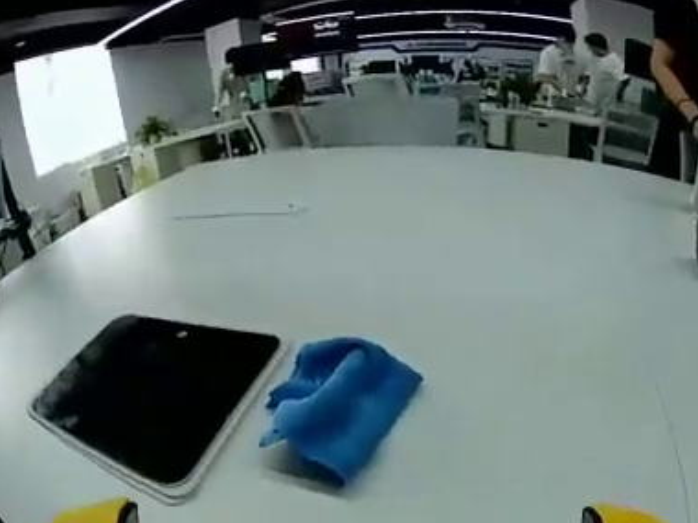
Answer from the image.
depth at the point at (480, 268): 40.8 centimeters
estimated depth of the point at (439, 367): 27.3 centimeters
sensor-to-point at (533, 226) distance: 51.4 centimeters
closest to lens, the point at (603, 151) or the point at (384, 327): The point at (384, 327)
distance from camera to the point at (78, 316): 41.5 centimeters
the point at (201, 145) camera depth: 417.1 centimeters
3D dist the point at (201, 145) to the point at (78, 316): 425.0 centimeters
